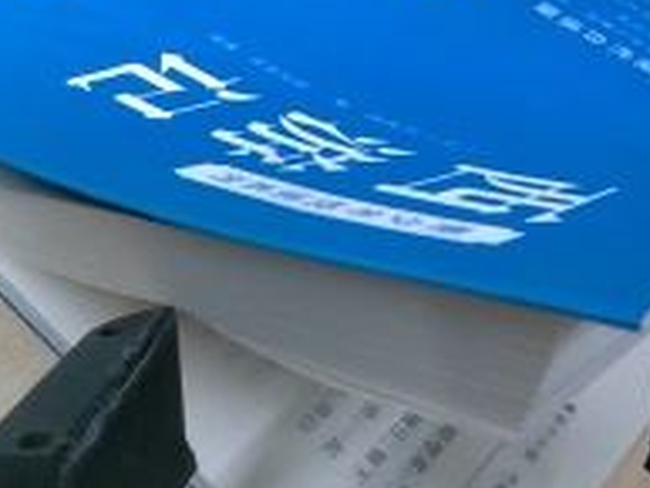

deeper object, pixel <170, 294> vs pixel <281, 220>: Pixel <170, 294>
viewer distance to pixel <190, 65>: 0.123 m
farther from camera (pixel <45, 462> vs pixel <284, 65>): Pixel <284, 65>
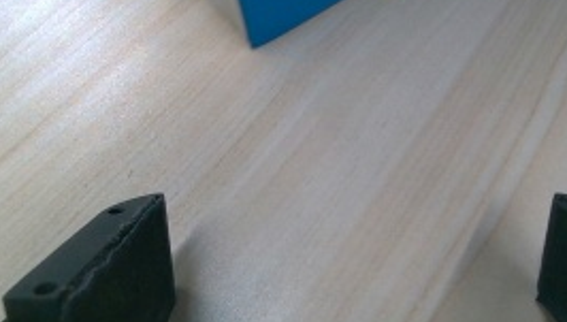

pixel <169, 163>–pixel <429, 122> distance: 0.071 m
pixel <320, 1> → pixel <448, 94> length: 0.050 m
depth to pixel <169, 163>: 0.124 m
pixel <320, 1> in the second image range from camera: 0.149 m
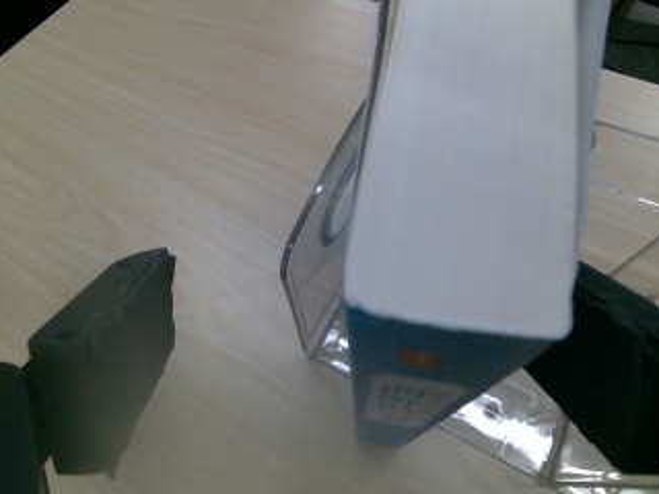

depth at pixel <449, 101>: 0.070 m
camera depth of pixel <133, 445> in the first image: 0.078 m
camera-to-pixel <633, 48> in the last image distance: 1.375 m
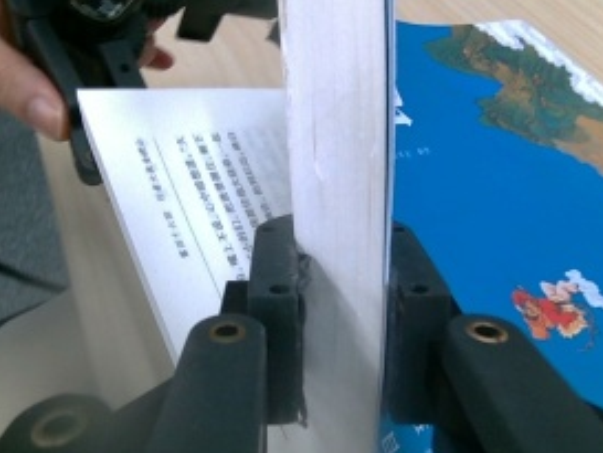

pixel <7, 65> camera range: 0.156 m
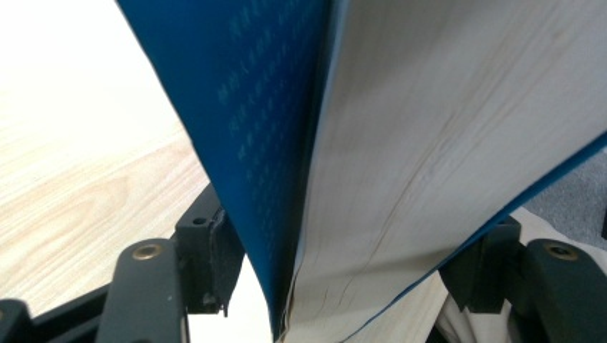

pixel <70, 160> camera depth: 0.261 m
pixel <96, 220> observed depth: 0.235 m
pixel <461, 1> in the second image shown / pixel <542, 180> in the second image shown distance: 0.069 m
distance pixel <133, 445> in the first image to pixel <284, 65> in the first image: 0.075 m
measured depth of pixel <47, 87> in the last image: 0.304 m
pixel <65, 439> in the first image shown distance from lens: 0.066 m
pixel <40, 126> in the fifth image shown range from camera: 0.277 m
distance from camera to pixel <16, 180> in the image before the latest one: 1.230 m
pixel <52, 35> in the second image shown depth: 0.151 m
